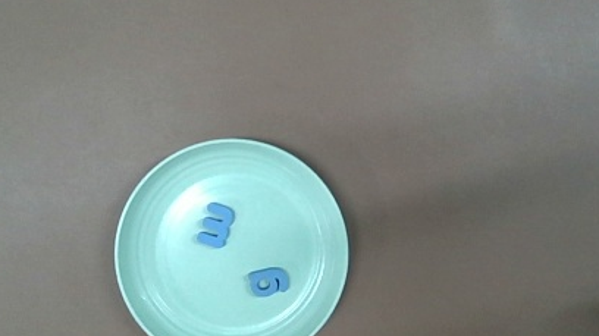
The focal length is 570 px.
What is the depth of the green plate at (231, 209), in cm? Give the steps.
Real span ≈ 19.8 cm
Edges: (115, 253), (347, 253)
Span in the image = 347 - 115 = 232 px
Distance = focal length · real span / span in the image = 570 · 19.8 / 232 = 48.6 cm
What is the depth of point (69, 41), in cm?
49.0
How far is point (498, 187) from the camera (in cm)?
52.6
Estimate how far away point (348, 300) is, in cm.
52.4
